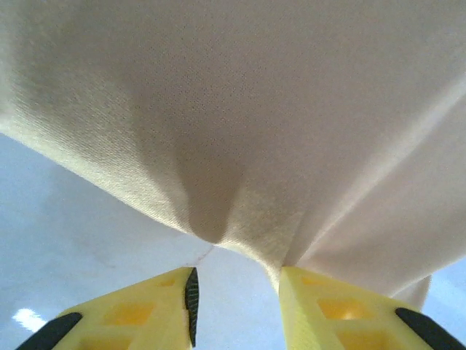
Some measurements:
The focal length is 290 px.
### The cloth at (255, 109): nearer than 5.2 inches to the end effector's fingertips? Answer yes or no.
yes

